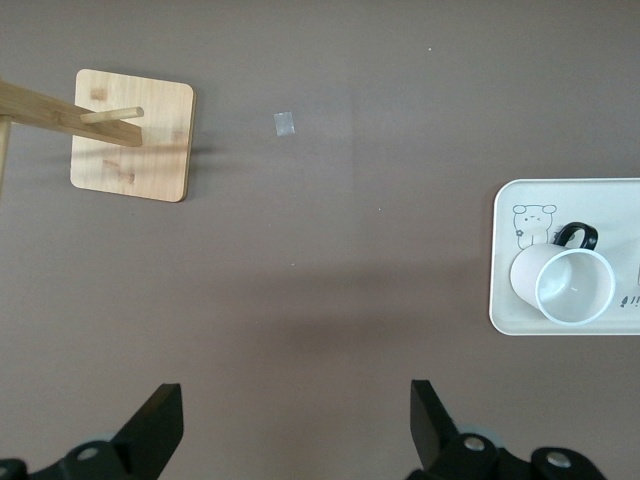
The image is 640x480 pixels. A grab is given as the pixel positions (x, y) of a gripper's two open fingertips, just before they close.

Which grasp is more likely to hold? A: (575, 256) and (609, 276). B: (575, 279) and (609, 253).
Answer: B

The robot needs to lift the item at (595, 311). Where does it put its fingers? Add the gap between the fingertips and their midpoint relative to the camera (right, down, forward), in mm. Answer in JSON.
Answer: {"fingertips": [[572, 274], [605, 245]], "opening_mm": 53, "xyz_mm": [331, 19, 479]}

